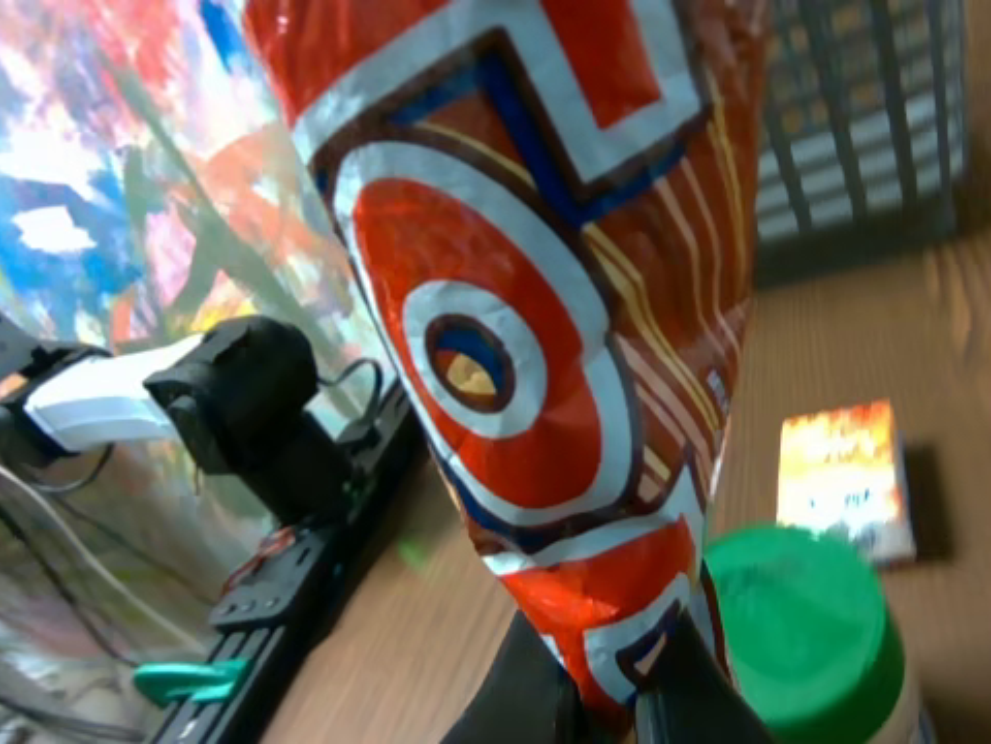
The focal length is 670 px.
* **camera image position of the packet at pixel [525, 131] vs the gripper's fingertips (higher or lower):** higher
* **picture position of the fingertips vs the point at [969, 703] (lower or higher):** higher
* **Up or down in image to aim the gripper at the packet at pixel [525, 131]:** up
